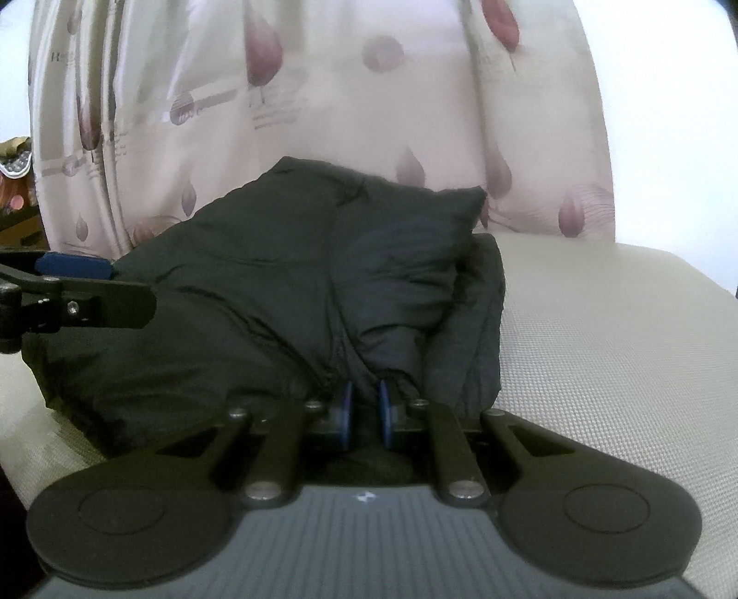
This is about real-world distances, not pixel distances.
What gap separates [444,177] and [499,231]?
5.19 inches

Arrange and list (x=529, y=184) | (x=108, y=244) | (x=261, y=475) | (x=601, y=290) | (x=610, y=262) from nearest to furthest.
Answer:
(x=261, y=475) → (x=601, y=290) → (x=610, y=262) → (x=529, y=184) → (x=108, y=244)

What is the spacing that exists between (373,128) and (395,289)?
476mm

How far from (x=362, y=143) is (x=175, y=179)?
0.457 m

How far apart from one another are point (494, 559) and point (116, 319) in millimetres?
151

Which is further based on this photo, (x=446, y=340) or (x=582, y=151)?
(x=582, y=151)

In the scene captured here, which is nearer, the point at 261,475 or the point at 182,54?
the point at 261,475

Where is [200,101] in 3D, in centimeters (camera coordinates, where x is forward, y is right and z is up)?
(57.2, -35.3, 45.3)

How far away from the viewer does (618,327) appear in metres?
0.251

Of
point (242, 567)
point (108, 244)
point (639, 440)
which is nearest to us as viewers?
point (242, 567)

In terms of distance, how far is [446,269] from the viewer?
17.6 cm

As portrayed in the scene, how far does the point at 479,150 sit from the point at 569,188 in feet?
0.544

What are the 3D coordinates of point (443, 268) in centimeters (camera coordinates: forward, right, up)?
(17.6, 4.2, 2.3)

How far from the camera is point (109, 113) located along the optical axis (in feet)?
1.810

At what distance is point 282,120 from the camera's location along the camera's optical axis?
52.8cm

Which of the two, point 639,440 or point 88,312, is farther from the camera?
point 639,440

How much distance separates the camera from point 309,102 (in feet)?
1.674

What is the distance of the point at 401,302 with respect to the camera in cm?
15.9

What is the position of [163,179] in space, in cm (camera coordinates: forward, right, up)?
(66.3, -47.8, 31.3)

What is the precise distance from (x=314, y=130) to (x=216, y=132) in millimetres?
242

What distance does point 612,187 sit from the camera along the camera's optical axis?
43.6 centimetres

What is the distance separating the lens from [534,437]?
0.070 meters

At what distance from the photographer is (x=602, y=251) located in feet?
1.423
